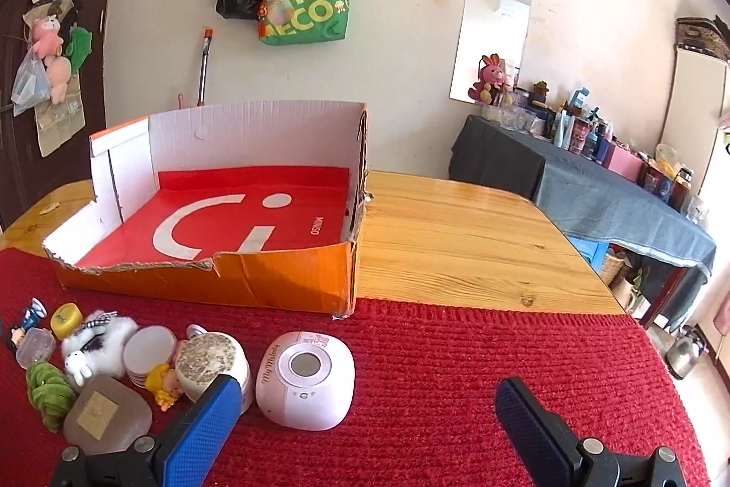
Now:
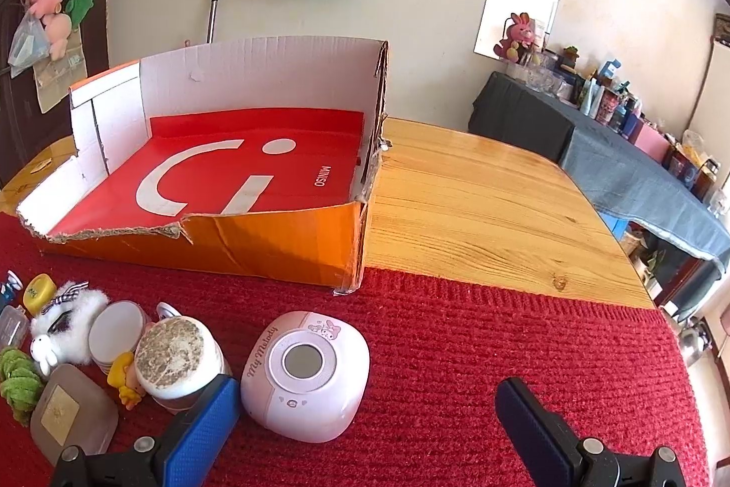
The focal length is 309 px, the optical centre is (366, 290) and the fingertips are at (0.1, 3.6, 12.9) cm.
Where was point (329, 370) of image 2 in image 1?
[326, 370]
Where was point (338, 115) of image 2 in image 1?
[327, 171]
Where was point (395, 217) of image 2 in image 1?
[380, 257]
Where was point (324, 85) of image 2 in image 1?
[314, 145]
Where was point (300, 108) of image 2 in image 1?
[293, 165]
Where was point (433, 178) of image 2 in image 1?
[412, 222]
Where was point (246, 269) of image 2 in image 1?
[259, 301]
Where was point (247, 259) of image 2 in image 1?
[262, 290]
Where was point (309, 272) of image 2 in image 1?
[312, 300]
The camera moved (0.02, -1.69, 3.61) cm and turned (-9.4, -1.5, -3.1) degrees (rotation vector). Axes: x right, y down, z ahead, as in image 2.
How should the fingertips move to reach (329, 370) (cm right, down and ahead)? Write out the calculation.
Match in image 1: (326, 370)
Lens distortion: small
Corrected for the turn = (326, 370) rotated by (9.4, 1.5, 3.1) degrees = (332, 316)
Disparity in y = 316 - 370 = -54 px
Pixels from centre = 316 - 290 = 26 px
Depth = (focal length · move down - pixels from centre · move ahead) / disparity = (309 · (-1.69) - 26 · 3.61) / (-54) = (-522.21 - 93.86) / (-54) = -616.07 / (-54) = 11.4 cm
Right of the camera = (x - centre x) · depth / focal length = (329 - 366) · 11.4 / 309 = -1.4 cm
Down from the camera = (y - centre y) · depth / focal length = (370 - 290) · 11.4 / 309 = 3.0 cm
From the fingertips = (right, down, depth) - fingertips = (-1.4, 3.0, 11.4) - (0.1, 3.6, 12.9) = (-1.5, -0.6, -1.5) cm
If I closed now, would that point be between the fingertips? yes
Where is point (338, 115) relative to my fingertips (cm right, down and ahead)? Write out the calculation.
Match in image 1: (327, 171)
Lens distortion: too large to triangulate
Depth by eye ≈ 26.7 cm
Right of the camera ≈ -2.8 cm
Down from the camera ≈ -17.1 cm
From the fingertips = (right, down, depth) - fingertips = (-2.8, -17.1, 26.7) - (0.1, 3.6, 12.9) = (-2.9, -20.7, 13.8) cm
If I closed now, would that point be between the fingertips? no
